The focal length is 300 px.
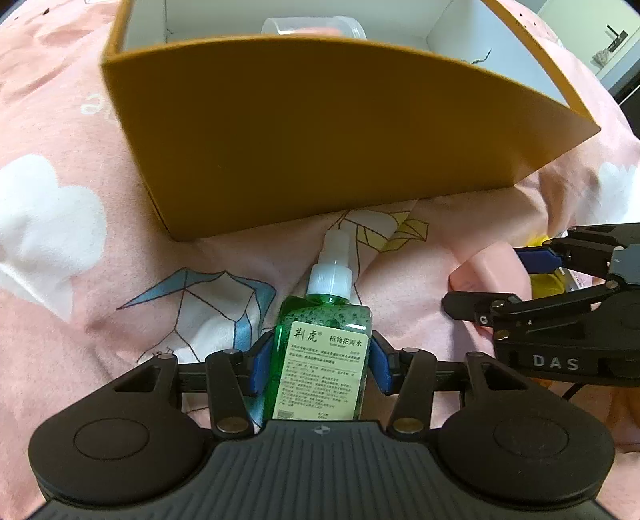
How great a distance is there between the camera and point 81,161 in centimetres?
9.9

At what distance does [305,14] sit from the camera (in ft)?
0.679

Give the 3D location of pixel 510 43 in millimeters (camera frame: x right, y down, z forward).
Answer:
(175, -207, 174)

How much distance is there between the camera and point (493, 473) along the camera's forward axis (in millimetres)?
40

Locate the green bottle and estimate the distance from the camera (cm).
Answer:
(320, 360), 12.1 cm

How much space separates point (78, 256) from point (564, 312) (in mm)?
205

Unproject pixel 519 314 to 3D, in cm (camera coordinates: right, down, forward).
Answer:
(8.8, 2.1, 11.1)

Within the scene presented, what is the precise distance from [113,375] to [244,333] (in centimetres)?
6.5

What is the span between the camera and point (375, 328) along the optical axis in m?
0.158

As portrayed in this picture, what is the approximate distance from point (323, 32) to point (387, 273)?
15.6 cm

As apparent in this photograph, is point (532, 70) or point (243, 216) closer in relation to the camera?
point (243, 216)

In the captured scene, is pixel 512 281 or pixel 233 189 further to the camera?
pixel 512 281

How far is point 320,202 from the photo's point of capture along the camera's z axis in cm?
14.7

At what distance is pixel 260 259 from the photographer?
0.144 m

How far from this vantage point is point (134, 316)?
107 mm

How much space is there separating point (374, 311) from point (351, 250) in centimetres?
3.6

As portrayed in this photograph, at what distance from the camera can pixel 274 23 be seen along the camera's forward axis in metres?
0.146

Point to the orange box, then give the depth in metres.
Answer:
(320, 131), 0.090 metres
